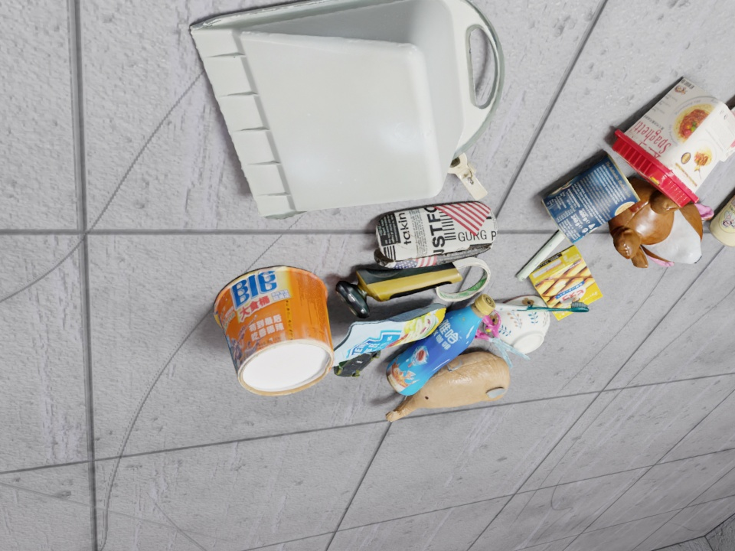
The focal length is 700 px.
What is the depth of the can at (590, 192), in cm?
94.8
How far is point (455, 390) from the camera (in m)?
1.172
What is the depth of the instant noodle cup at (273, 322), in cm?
91.3
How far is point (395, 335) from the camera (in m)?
0.985
